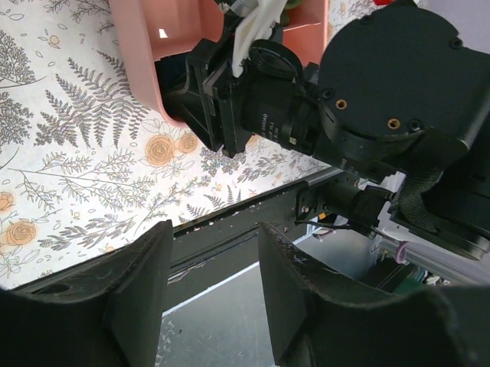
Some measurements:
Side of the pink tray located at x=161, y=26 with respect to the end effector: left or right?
left

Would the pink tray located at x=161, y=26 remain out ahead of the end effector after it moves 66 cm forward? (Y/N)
N

